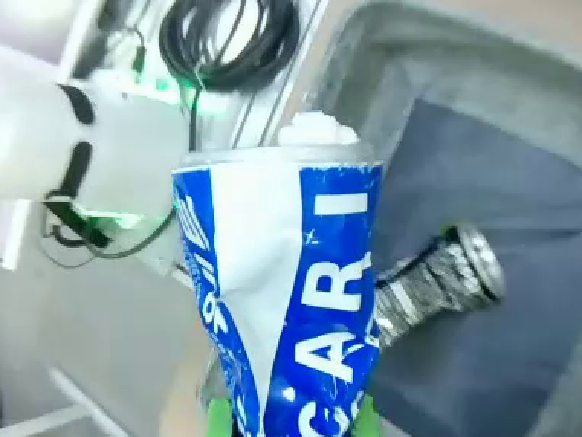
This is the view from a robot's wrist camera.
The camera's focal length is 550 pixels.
Based on this photo, what's the distance between pixel column 576, row 320 and pixel column 223, row 126 in centimeters? 42.1 cm.
Distance of pixel column 122, row 14 from the lens in centimeters? 67.7 cm.
Would you say pixel column 126, row 300 lies more than 100 cm from where the camera is? (yes/no) Yes.
pixel column 136, row 84 or pixel column 576, row 320 nearer to camera Pixel column 576, row 320.
Work out how far pixel column 248, row 106 is from the camera's viewpoint. Use centimeters. 58.7 cm.
